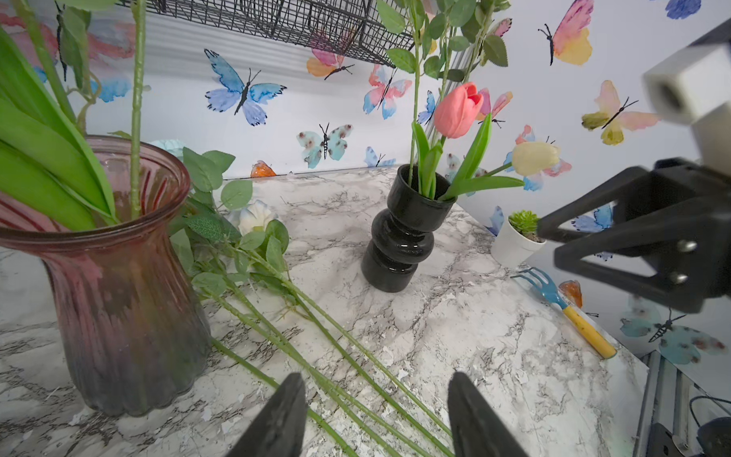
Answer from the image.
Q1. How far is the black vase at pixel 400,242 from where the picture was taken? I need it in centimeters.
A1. 40.0 centimeters

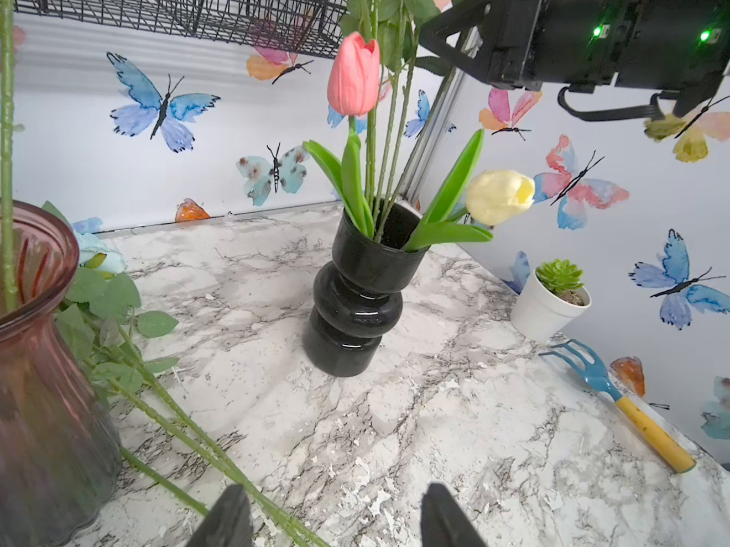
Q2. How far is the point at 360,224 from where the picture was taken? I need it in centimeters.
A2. 35.2 centimeters

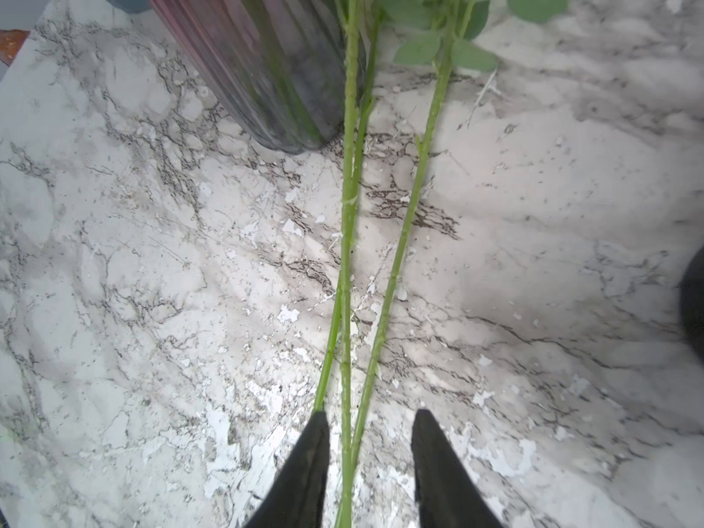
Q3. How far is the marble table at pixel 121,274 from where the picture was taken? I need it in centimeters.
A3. 26.6 centimeters

